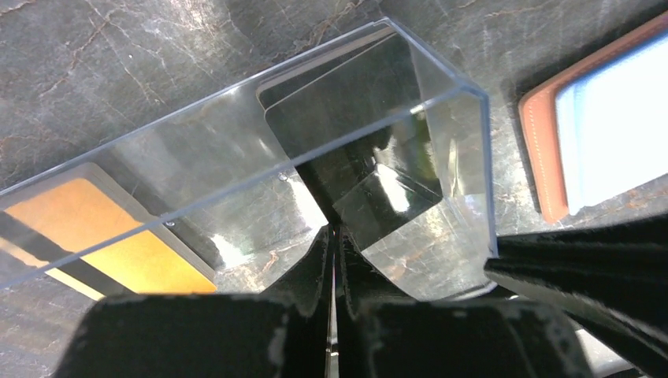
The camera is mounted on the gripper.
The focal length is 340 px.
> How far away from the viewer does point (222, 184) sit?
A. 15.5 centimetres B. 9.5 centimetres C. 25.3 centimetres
A
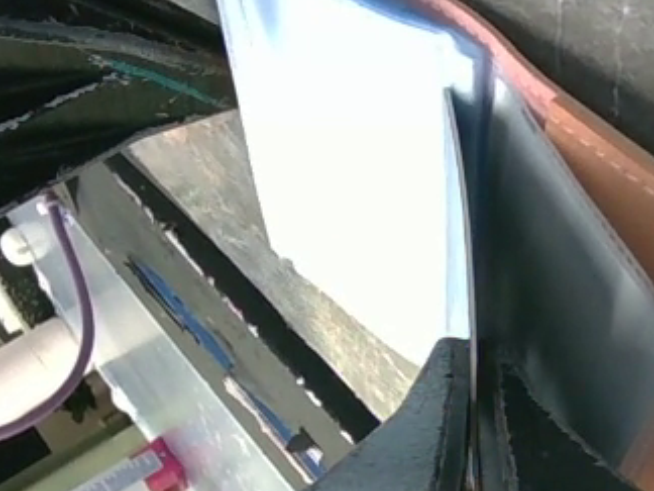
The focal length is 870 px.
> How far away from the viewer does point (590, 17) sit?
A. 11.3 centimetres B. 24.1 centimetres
A
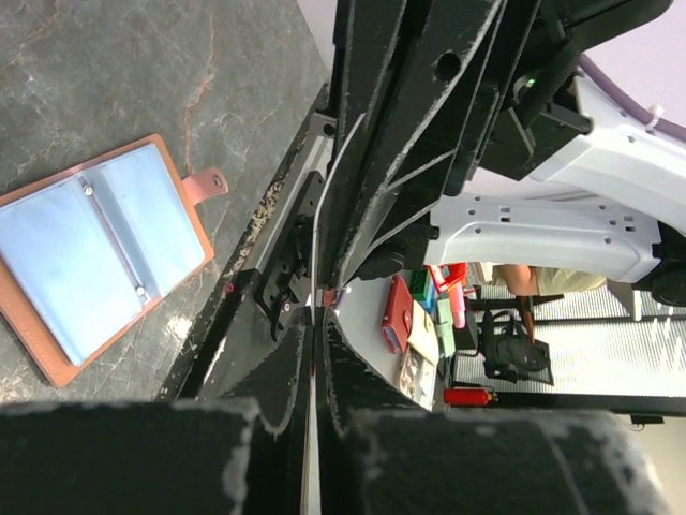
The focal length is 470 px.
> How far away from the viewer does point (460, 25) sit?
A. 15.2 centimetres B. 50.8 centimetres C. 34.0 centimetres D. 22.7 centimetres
A
